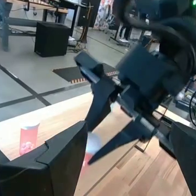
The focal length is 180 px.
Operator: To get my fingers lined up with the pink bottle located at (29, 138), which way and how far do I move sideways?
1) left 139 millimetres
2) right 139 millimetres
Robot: 1
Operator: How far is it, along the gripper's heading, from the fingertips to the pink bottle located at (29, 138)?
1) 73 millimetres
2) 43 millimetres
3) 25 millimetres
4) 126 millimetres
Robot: 4
